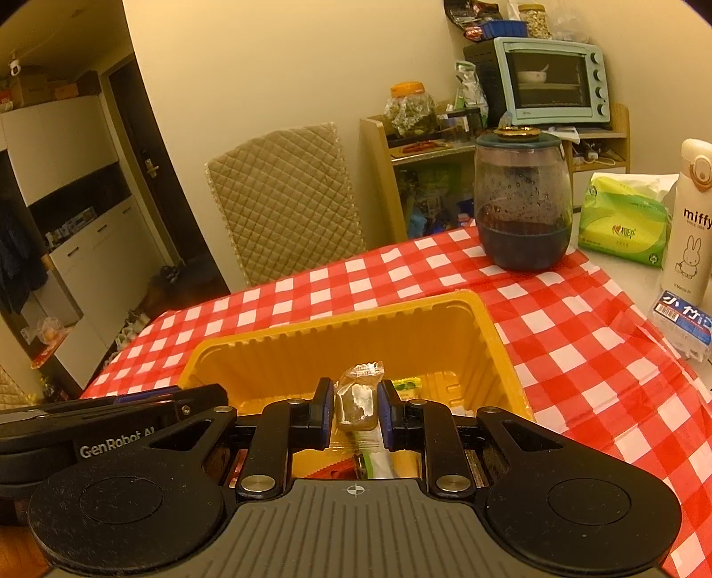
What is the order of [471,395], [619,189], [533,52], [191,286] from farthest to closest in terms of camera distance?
1. [191,286]
2. [533,52]
3. [619,189]
4. [471,395]

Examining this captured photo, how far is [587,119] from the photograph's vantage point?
78.7 centimetres

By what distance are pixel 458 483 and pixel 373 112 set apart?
48.21 inches

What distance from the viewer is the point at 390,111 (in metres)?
0.939

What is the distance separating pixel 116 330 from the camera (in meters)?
1.977

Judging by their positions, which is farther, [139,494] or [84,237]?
[84,237]

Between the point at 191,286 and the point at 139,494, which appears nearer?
the point at 139,494

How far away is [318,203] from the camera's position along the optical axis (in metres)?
0.999

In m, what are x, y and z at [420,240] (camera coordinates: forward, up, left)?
(0.495, 0.102, -0.099)

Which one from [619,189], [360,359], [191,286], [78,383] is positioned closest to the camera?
[360,359]

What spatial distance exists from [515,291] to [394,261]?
0.588ft

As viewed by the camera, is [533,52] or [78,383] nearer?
[533,52]

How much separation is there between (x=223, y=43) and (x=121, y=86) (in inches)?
87.19

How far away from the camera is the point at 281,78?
951mm

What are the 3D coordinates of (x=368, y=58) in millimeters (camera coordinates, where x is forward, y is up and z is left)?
(932, 880, -45)

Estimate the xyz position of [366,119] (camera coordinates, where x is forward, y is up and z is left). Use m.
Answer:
(0.934, 0.593, -0.036)

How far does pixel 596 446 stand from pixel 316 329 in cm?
24.9

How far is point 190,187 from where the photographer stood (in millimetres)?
1136

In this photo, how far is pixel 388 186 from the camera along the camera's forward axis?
923 millimetres

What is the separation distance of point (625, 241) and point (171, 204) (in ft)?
10.589

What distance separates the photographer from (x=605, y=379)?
220 millimetres

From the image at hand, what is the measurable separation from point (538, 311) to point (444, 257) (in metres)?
0.163

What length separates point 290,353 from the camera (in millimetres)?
295
